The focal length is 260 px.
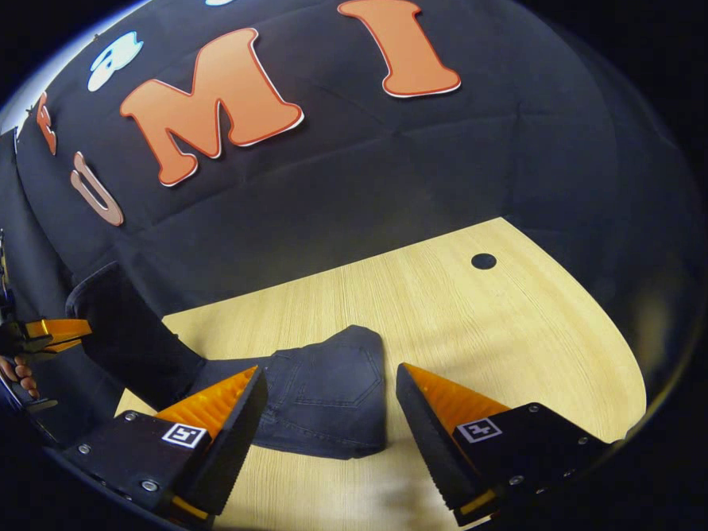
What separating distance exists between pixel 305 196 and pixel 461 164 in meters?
0.34

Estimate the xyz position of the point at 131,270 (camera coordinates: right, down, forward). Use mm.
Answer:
(-730, 21, 614)

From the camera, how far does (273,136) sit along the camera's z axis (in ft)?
1.32

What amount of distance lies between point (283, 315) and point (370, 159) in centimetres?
42.2

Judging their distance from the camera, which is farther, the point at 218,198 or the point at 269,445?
the point at 218,198

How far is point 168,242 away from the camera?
560 millimetres

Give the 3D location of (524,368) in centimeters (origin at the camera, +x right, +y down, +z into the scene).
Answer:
(24.5, 16.1, 27.6)

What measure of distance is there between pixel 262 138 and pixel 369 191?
0.800ft

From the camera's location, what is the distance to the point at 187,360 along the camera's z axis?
431 millimetres

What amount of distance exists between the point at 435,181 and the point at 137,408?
0.94 meters

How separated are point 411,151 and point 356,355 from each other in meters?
0.42

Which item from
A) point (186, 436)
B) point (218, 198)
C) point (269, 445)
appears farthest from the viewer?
point (218, 198)

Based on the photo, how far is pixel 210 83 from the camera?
0.988 ft

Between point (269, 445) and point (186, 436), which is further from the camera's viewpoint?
point (269, 445)

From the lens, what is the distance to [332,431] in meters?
0.26

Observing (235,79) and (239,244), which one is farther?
(239,244)

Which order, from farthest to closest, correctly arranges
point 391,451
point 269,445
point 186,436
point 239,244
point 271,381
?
point 239,244 → point 271,381 → point 269,445 → point 391,451 → point 186,436

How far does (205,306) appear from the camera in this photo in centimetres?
71.1

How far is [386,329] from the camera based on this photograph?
1.426 ft

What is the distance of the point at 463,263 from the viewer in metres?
0.50

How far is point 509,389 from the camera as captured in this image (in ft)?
0.86

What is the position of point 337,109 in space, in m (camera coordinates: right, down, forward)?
(-0.021, -0.314, 0.378)

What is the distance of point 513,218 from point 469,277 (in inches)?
10.84
